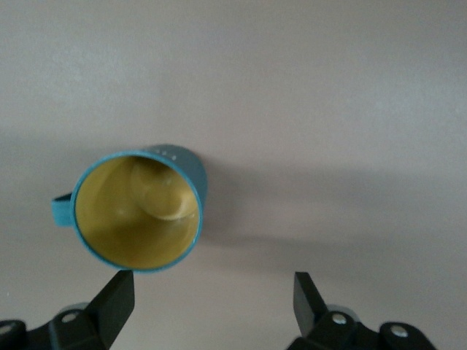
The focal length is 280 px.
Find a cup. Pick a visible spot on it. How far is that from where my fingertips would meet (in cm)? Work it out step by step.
Where the fingertips would meet: at (216, 278), depth ≈ 16.4 cm
Cup: at (133, 208), depth ≈ 26.2 cm
Forward = object depth - fingertip depth = 26.2 - 16.4 = 9.8 cm
Right of the fingertips ≈ -8.4 cm
Down from the fingertips ≈ -3.0 cm
Total distance = √(forward² + right² + down²) = √(9.8² + (-8.4)² + (-3.0)²) = 13.3 cm
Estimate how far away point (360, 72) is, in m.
0.252
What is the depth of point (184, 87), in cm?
25.4
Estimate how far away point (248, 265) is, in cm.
28.7
